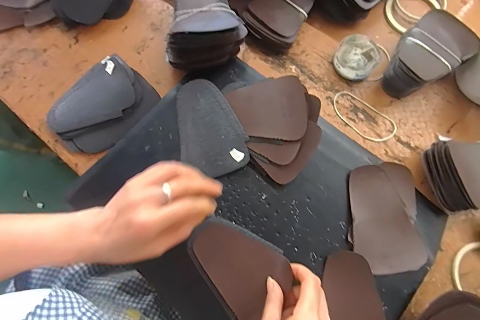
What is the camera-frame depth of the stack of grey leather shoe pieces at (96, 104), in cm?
42.1
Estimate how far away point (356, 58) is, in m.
0.439
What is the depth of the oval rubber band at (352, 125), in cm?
43.2
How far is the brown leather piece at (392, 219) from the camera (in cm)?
36.3
